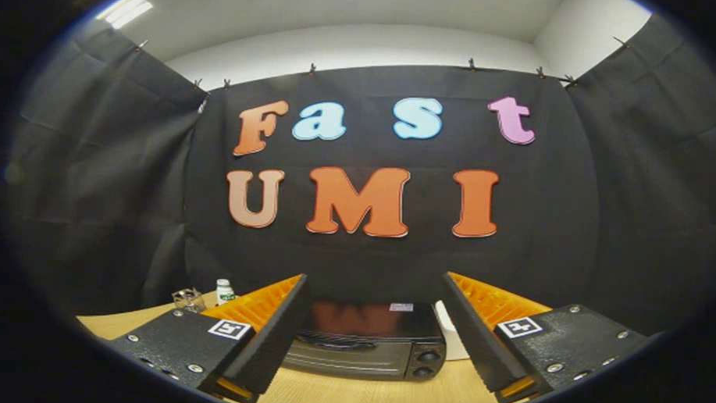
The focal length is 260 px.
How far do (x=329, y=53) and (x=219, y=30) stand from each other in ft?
4.178

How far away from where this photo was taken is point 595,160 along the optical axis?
64.6 centimetres

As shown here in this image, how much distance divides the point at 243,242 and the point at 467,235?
2.589 feet

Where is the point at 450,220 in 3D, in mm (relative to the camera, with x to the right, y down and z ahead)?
(285, 71, 757)

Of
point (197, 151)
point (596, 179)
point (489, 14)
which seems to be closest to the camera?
point (596, 179)

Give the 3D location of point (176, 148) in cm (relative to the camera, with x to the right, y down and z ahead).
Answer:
(-82.6, -25.7, 90.9)

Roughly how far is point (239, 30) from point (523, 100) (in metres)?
2.552

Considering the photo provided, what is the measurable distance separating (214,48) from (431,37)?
2192 mm

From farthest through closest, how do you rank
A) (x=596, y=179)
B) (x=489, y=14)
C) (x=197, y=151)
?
(x=489, y=14) → (x=197, y=151) → (x=596, y=179)

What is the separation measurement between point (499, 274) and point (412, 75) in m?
0.888

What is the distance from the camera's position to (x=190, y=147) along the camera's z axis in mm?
975

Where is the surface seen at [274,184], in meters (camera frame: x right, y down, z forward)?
(-0.301, -0.066, 0.881)

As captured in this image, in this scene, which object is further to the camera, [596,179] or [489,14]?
[489,14]

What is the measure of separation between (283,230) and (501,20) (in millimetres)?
2795

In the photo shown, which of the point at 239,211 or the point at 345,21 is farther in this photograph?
the point at 345,21

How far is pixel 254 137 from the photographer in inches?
36.60

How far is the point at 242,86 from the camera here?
39.35 inches

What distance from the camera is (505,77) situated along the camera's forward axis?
31.52 inches

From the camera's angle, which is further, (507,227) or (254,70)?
(254,70)

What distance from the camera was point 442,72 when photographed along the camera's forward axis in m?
0.844

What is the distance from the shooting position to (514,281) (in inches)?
27.44

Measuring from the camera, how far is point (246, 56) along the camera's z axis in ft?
5.976

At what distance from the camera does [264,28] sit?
1.794 m
